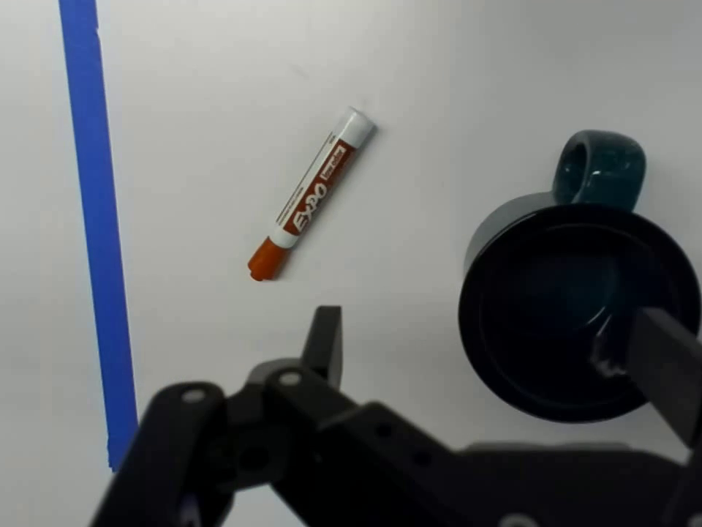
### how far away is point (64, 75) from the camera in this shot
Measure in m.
0.339

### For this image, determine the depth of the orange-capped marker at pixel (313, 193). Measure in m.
0.322

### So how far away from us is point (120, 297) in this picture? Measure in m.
0.370

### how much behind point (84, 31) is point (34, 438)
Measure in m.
0.080

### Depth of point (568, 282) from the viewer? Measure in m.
0.295

